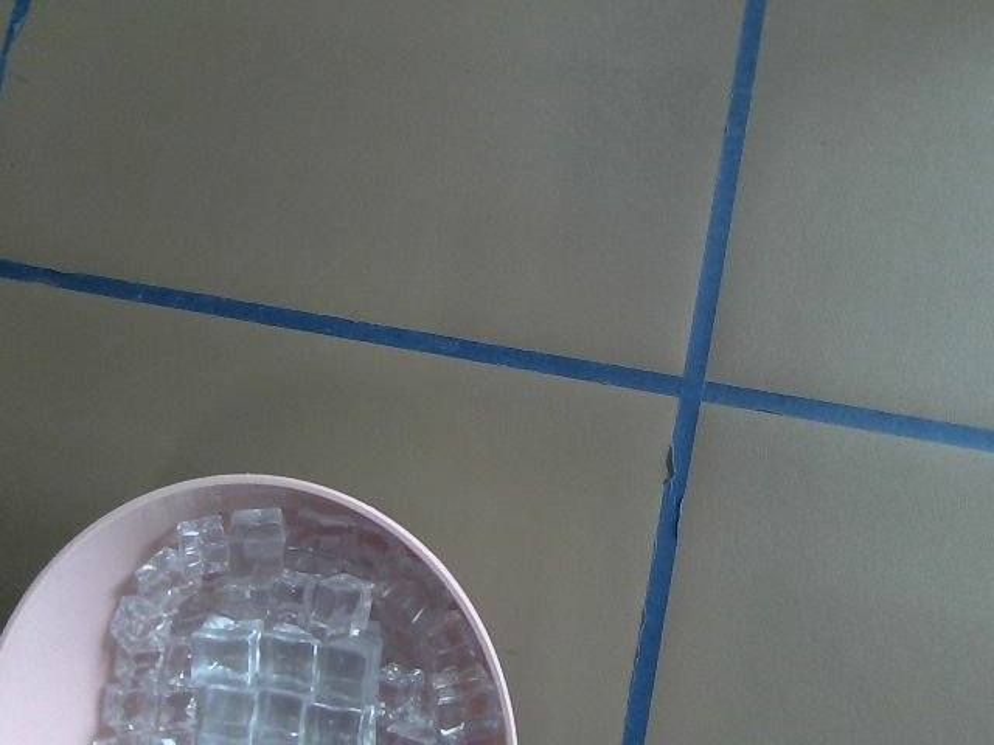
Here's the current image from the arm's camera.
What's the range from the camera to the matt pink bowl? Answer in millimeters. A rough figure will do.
Roughly 288 millimetres
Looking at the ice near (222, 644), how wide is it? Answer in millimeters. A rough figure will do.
Roughly 28 millimetres
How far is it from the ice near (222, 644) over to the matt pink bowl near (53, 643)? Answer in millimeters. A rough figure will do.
Roughly 66 millimetres
